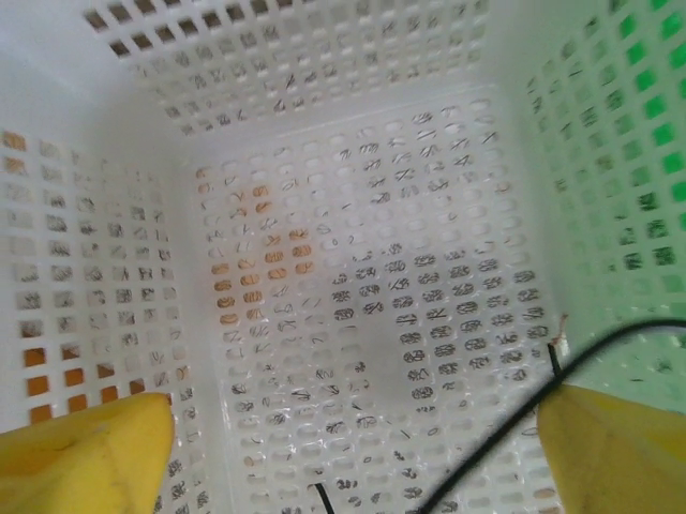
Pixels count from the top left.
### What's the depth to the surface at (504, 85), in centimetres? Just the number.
21.5

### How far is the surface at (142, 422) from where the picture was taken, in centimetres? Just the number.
8.0

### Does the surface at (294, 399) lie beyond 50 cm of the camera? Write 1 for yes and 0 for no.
0

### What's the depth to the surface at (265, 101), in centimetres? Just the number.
22.1

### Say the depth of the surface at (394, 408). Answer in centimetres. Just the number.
21.5

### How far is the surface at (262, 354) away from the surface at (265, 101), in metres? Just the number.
0.136

